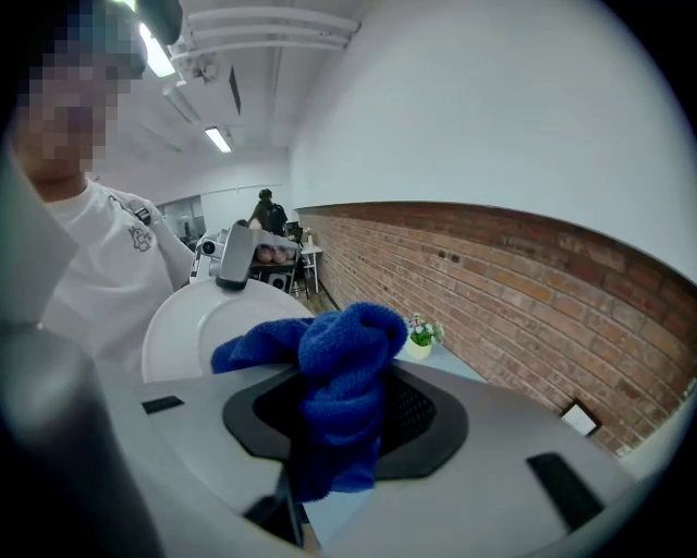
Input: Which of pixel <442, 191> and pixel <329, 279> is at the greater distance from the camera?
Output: pixel <329, 279>
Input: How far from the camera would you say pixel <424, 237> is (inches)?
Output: 30.0 in
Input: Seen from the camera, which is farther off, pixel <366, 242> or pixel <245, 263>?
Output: pixel <366, 242>
